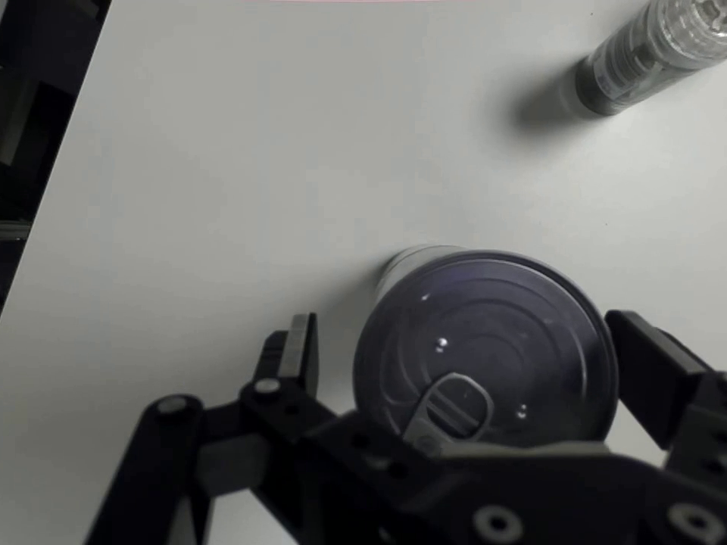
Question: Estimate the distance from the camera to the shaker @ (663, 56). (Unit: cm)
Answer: 24.4

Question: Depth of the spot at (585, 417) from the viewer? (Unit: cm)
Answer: 14.5

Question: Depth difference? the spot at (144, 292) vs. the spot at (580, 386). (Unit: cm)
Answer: 22.1

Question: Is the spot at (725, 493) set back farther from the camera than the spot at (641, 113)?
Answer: No

